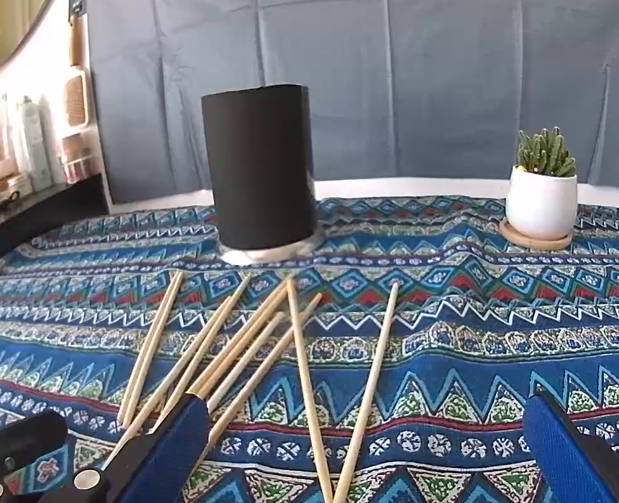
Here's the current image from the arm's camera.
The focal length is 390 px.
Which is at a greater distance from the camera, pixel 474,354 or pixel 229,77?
Pixel 229,77 is further.
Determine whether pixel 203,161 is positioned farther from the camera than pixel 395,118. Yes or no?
Yes
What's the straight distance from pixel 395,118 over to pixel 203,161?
Best guess: 34.3 cm.
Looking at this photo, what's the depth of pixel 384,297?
The camera is 28.9 cm from pixel 384,297.
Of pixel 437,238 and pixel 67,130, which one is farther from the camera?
Pixel 67,130 is more distant.
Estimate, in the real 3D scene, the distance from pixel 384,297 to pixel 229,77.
Roughly 49.9 cm in a straight line.
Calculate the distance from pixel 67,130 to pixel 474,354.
It comes to 85.3 cm.
